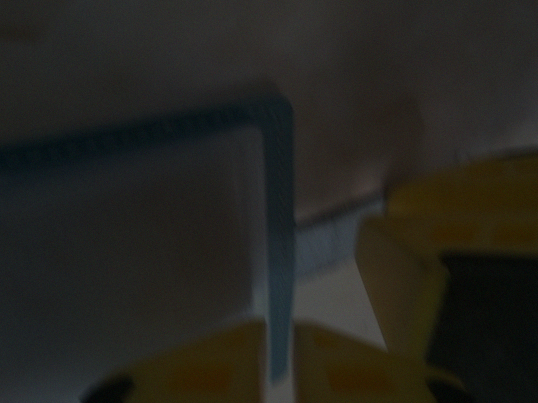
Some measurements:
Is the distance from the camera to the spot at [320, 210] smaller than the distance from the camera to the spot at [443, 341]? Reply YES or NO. NO.
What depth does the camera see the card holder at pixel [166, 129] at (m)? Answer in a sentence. The range from the camera to the card holder at pixel [166, 129] is 0.078 m.
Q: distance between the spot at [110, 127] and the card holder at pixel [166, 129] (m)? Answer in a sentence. The Euclidean distance from the spot at [110, 127] to the card holder at pixel [166, 129] measures 0.011 m.
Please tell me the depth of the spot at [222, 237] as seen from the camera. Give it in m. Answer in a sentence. The spot at [222, 237] appears at a camera distance of 0.096 m.
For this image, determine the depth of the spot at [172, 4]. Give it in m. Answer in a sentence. Relative to the camera, the spot at [172, 4] sits at a depth of 0.069 m.
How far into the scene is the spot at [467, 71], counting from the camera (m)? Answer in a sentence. The distance from the camera to the spot at [467, 71] is 0.119 m.
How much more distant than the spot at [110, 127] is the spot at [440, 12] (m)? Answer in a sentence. The depth of the spot at [440, 12] exceeds that of the spot at [110, 127] by 0.029 m.
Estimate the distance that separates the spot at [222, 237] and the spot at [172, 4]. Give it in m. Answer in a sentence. The distance of the spot at [222, 237] from the spot at [172, 4] is about 0.052 m.
